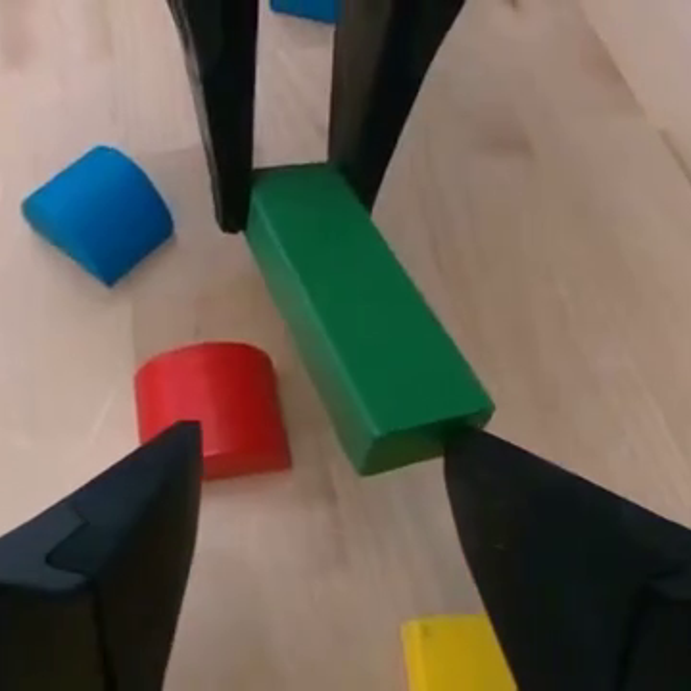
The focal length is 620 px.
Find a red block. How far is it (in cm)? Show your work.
Location: (214, 407)
Edge pixels: (136, 421), (279, 401)
Span in pixels = sqrt((279 - 136)**2 + (421 - 401)**2) = 144 px
Physical span ~ 3.6 cm
Distance = focal length * physical span / span in pixels = 620 * 3.6 / 144 = 15.5 cm
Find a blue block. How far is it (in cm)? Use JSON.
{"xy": [98, 212], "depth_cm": 17.8}
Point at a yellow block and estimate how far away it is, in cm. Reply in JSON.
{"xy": [457, 655], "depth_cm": 12.7}
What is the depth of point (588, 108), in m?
0.224
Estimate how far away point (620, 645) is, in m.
0.061
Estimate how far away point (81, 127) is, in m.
0.218
